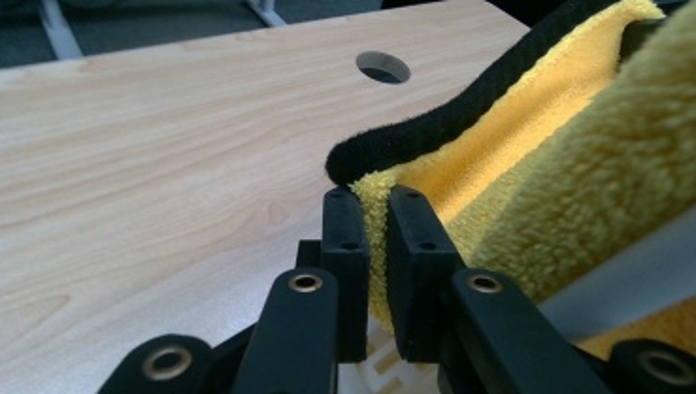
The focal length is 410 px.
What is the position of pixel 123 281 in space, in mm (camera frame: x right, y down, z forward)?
(-102, 38, 180)

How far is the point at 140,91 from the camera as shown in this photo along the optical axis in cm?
26.3

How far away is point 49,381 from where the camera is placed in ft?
0.486

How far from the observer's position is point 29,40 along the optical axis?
121.0 cm

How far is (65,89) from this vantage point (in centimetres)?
24.7

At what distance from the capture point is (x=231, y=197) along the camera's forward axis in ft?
0.739

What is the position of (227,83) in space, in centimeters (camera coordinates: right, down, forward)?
(-8.7, -8.2, 29.0)

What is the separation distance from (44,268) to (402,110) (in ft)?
0.822

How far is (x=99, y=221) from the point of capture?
0.641 feet

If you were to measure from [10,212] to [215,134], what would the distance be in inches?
4.47

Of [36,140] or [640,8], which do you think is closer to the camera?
[640,8]

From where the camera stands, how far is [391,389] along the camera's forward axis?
0.549 ft

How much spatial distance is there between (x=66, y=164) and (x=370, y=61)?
0.251 metres

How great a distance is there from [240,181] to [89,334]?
107 millimetres

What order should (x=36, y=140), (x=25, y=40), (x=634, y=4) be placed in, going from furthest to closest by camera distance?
1. (x=25, y=40)
2. (x=36, y=140)
3. (x=634, y=4)

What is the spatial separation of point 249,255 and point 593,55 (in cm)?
17.0

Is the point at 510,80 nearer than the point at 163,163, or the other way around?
the point at 510,80

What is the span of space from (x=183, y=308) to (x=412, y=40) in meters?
0.330

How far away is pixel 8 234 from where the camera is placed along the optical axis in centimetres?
17.9

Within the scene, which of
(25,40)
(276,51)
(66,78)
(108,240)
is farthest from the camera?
(25,40)

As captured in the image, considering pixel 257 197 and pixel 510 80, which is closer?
pixel 510 80

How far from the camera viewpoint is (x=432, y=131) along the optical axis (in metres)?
0.104

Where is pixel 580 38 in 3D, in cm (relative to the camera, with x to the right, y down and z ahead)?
(7.8, -5.4, 14.1)
